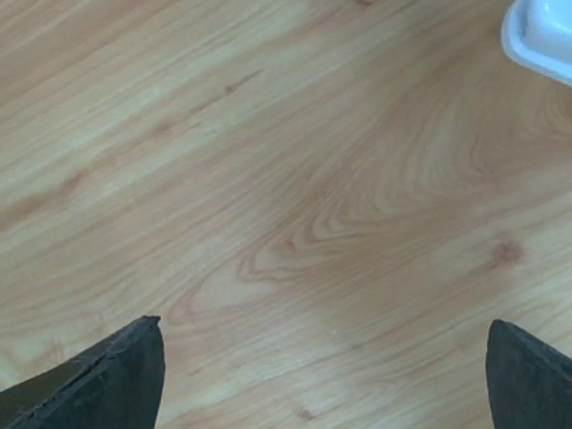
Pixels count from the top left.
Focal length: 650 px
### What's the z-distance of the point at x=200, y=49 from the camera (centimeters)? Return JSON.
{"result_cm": 32.2}

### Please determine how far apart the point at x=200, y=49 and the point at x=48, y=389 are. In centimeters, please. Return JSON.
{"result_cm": 24.7}

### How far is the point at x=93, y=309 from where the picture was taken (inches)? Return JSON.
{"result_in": 13.2}

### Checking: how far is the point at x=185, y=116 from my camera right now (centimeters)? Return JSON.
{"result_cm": 32.5}

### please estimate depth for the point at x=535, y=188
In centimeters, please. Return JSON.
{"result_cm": 31.1}

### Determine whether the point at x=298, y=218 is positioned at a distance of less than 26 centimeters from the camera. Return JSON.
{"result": false}

